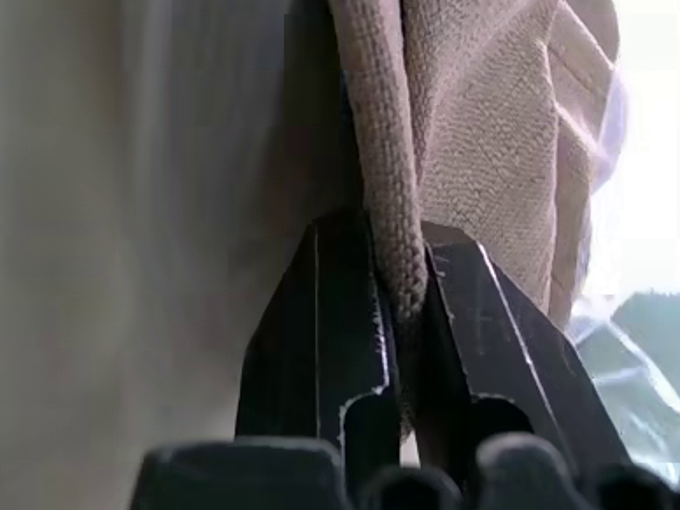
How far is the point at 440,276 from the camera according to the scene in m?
0.075

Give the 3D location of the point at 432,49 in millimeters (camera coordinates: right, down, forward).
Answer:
(12, -26, 87)

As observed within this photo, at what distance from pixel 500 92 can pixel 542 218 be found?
3.1 centimetres

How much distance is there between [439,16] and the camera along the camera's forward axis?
0.085 meters

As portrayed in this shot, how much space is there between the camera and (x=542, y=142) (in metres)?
0.130

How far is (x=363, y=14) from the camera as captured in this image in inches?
2.75

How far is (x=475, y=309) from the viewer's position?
0.236 feet

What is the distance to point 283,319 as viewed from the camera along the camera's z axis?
70 millimetres

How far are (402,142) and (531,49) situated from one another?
0.059 m

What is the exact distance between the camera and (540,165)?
131 mm

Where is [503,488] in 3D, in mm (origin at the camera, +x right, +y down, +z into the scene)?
(14, 20, 62)

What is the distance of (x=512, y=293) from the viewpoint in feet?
0.242

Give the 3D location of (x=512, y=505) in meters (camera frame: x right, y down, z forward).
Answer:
(0.015, 0.021, 0.060)

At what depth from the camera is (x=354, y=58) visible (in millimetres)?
70
